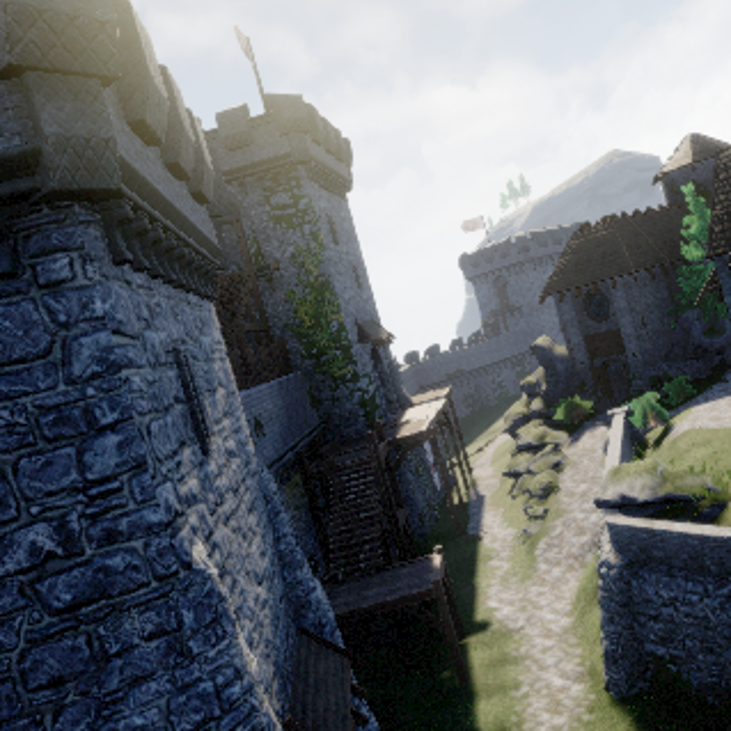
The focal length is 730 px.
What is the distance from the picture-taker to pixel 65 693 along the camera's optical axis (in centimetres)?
975

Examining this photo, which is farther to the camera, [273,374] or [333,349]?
[333,349]

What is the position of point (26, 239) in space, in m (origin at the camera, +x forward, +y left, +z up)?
(9.60, 4.09, 1.57)

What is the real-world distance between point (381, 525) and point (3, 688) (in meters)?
18.6

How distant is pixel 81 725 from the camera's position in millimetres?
9778

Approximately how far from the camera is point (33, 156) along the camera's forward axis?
912 cm

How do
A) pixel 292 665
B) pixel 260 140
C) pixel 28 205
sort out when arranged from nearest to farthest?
1. pixel 28 205
2. pixel 292 665
3. pixel 260 140

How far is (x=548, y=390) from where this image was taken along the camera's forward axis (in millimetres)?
43072

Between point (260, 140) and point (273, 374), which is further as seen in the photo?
point (260, 140)

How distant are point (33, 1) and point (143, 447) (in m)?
5.38

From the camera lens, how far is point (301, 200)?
36642 millimetres

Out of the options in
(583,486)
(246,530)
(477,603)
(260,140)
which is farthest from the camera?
(260,140)

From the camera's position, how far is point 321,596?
1925 cm

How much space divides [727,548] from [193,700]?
1167cm

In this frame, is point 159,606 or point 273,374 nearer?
point 159,606

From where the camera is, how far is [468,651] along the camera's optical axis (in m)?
24.1

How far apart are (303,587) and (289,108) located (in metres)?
24.7

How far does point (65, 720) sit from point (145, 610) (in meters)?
1.58

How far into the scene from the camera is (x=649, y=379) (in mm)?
38479

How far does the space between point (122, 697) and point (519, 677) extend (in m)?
15.2

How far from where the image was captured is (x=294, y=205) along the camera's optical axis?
3673 cm

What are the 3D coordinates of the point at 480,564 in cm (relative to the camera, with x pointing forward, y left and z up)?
(3147, -505, -854)

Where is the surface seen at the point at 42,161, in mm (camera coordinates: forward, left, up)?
(9122, 3727, 2412)
